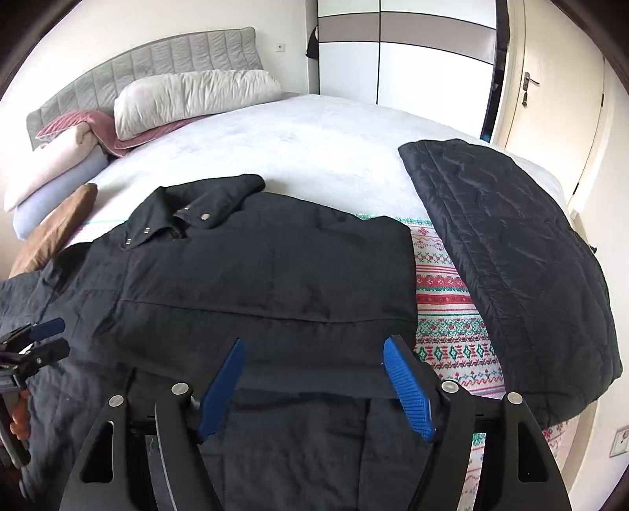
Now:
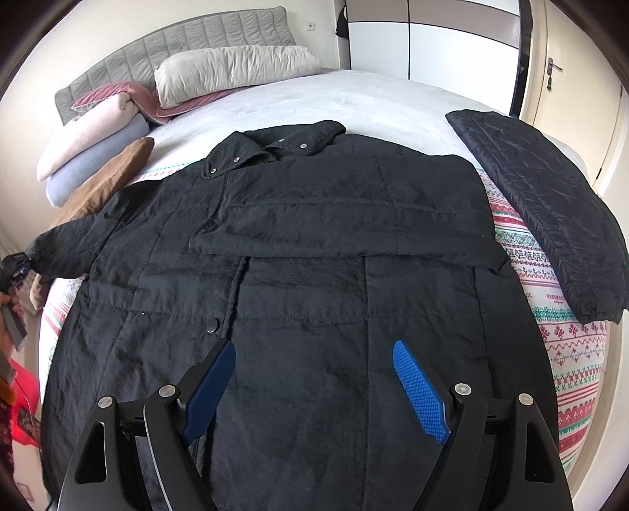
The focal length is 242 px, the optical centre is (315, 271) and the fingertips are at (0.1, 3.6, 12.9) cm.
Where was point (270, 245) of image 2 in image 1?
[146, 361]
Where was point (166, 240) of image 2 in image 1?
[83, 325]
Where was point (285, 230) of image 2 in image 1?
[158, 345]
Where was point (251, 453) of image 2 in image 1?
out of view
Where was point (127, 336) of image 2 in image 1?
[60, 416]
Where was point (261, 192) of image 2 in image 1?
[152, 285]
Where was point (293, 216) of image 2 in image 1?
[167, 327]
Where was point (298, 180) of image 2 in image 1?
[186, 270]
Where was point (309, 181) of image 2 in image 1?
[195, 274]
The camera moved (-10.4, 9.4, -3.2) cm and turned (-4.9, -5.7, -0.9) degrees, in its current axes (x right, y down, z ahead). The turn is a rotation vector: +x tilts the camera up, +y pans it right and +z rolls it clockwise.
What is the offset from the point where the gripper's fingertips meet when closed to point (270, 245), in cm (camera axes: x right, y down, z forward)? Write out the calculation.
Match in image 1: (146, 361)
Lens distortion: too large to triangulate
Depth by eye ≈ 24.3 cm
Right of the camera = (x - centre x) × depth / focal length = (270 - 315) × 24.3 / 242 = -4.5 cm
Down from the camera = (y - centre y) × depth / focal length = (245 - 271) × 24.3 / 242 = -2.6 cm
Offset = (right, down, depth) - fingertips = (-4.5, -2.6, 24.3) - (0.1, 3.6, 12.9) = (-4.6, -6.2, 11.4) cm
Between the fingers? no
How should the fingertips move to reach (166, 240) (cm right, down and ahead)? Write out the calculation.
Match in image 1: (83, 325)
Lens distortion: too large to triangulate
Depth by eye ≈ 27.8 cm
Right of the camera ≈ -19.9 cm
Down from the camera ≈ -4.1 cm
Offset = (right, down, depth) - fingertips = (-19.9, -4.1, 27.8) - (0.1, 3.6, 12.9) = (-20.0, -7.7, 14.9) cm
Between the fingers? no
